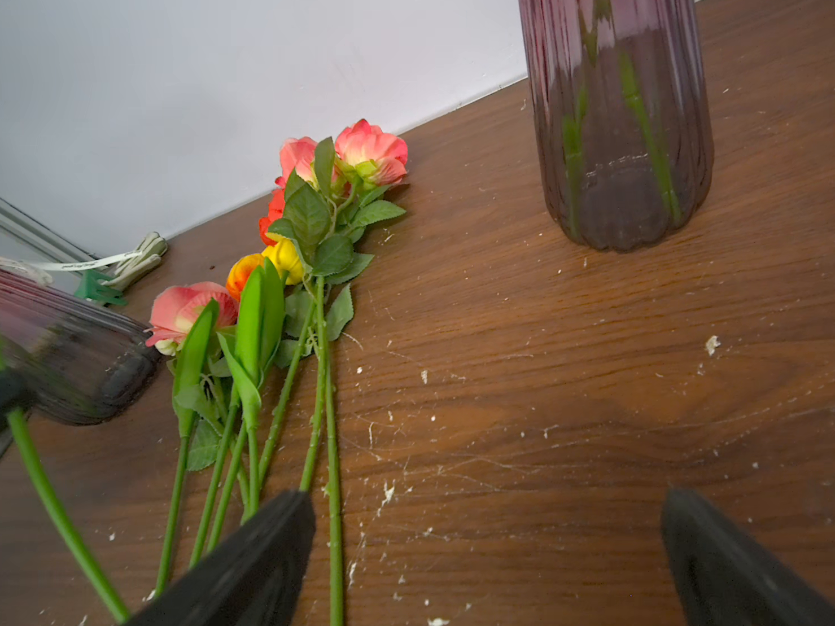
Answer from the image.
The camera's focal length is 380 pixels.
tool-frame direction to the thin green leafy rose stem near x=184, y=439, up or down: down
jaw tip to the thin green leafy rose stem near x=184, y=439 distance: 12 in
